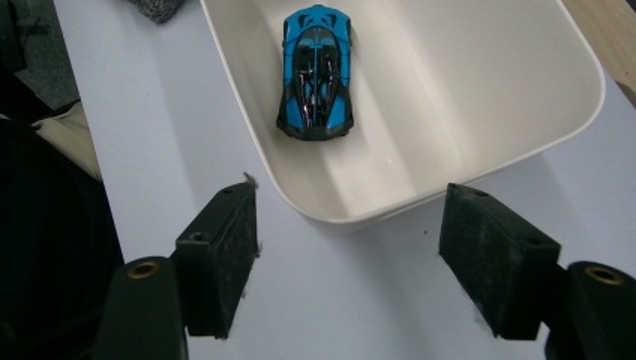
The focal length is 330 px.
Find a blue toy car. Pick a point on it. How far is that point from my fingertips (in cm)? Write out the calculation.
Where the fingertips would meet: pixel (343, 199), depth ≈ 11.2 cm
Blue toy car: pixel (317, 71), depth ≈ 29.2 cm
Ahead = object depth − fingertip depth = 29.2 − 11.2 = 18.0 cm
Right of the fingertips ≈ -0.9 cm
Down from the fingertips ≈ -10.4 cm
Distance = √(ahead² + right² + down²) = √(18.0² + (-0.9)² + (-10.4)²) = 20.8 cm
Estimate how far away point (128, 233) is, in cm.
30.3
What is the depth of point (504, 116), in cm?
26.1
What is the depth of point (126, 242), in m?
0.302
